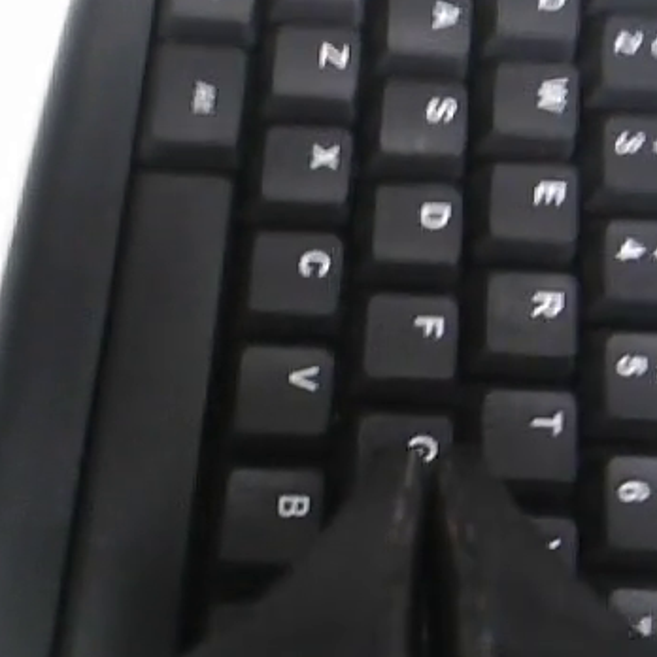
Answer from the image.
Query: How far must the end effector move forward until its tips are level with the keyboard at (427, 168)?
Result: Approximately 0.055 meters.
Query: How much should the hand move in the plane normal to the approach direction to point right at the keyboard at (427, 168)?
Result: Right 0.001 meters / up 0.039 meters.
